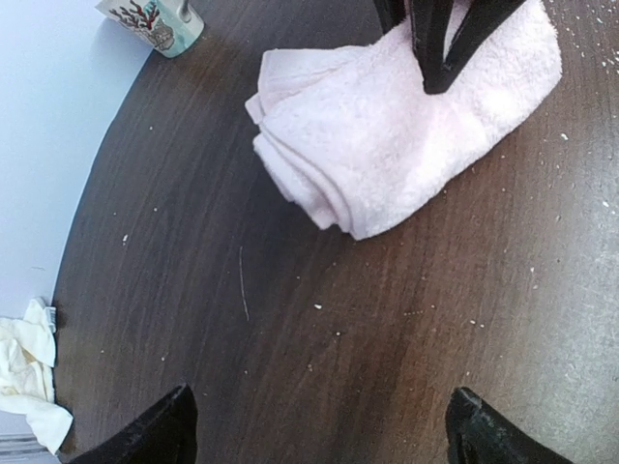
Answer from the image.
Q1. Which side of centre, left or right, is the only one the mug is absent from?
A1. right

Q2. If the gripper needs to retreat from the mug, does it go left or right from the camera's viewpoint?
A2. right

